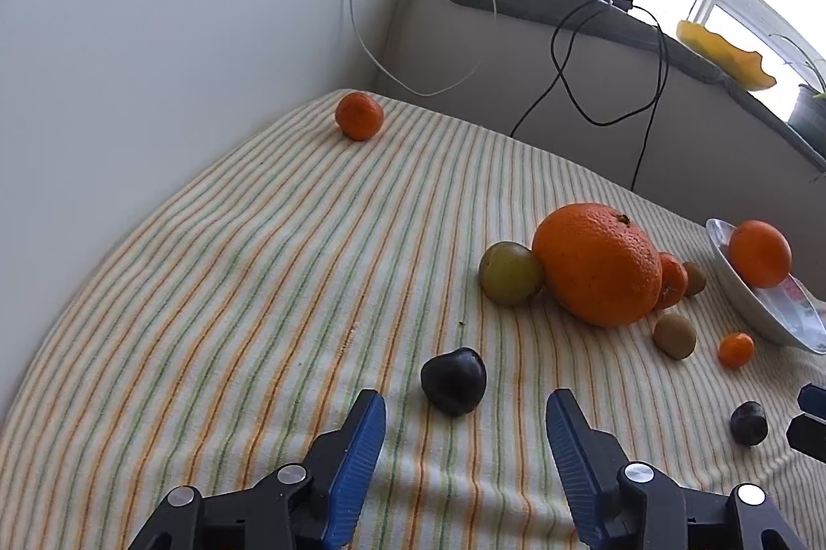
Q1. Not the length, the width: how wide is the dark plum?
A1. About 2.3 cm.

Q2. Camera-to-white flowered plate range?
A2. About 30.9 cm.

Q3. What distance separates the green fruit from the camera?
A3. About 18.5 cm.

